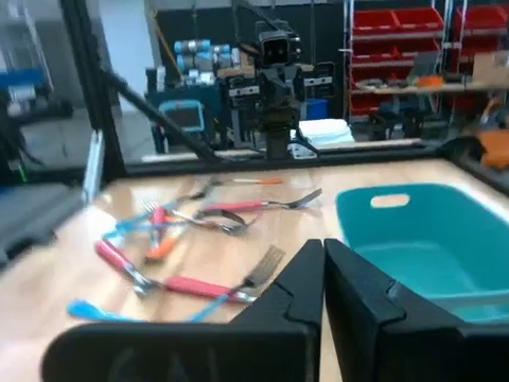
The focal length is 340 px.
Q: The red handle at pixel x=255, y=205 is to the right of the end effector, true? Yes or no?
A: No
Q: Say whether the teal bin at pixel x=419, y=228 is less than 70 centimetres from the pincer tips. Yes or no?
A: Yes
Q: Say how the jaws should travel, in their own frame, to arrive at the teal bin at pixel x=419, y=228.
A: Right: 14.7 centimetres, down: 13.3 centimetres and forward: 27.7 centimetres
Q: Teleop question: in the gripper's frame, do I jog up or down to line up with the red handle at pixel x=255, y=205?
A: Down
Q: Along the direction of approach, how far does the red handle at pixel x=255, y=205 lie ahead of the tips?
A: ~41.1 centimetres
